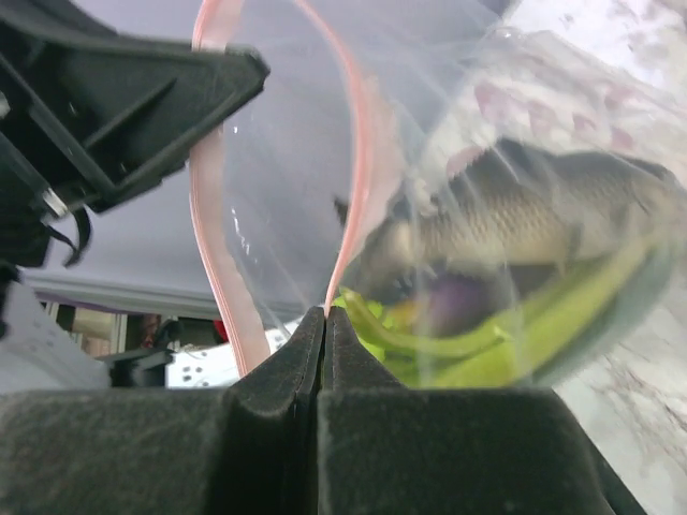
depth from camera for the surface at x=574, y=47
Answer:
435mm
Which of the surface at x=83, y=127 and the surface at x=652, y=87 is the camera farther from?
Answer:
the surface at x=652, y=87
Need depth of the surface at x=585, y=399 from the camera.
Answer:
367mm
